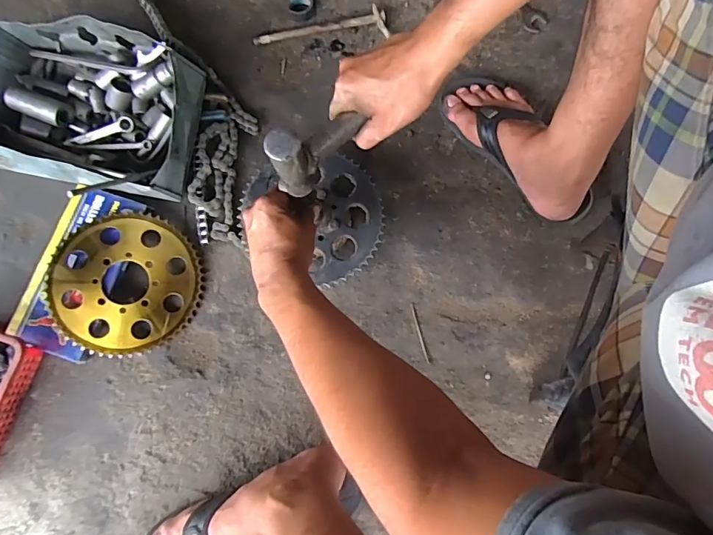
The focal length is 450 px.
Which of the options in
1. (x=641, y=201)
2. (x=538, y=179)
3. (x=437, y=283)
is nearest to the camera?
(x=641, y=201)

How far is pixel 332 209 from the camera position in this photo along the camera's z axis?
0.649 m

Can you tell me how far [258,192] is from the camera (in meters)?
0.644

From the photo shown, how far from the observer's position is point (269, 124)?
2.388 ft

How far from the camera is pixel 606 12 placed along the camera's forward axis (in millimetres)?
396

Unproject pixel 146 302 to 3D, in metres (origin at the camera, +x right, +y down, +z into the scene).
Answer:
(-0.306, 0.050, 0.671)

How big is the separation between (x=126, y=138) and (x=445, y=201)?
1.660 ft

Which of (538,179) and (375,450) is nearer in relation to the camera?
(375,450)

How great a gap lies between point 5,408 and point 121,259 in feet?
0.784

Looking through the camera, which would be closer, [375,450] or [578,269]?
[375,450]

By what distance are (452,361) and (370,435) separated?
39.5 centimetres

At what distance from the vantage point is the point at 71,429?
2.153ft

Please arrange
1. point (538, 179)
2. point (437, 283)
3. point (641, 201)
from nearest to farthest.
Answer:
point (641, 201)
point (538, 179)
point (437, 283)

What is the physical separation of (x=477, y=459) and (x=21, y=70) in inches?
34.29

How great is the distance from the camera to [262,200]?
0.494 meters

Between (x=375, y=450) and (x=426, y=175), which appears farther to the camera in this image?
(x=426, y=175)

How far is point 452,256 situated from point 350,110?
324 mm

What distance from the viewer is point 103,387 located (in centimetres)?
66.3

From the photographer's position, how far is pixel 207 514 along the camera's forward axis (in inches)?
22.42

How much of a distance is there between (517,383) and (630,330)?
0.311 meters

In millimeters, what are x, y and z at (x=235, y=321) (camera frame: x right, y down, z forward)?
(-181, 80, 680)

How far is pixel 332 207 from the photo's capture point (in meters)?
0.650

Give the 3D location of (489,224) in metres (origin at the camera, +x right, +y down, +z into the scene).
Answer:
(0.211, -0.069, 0.691)
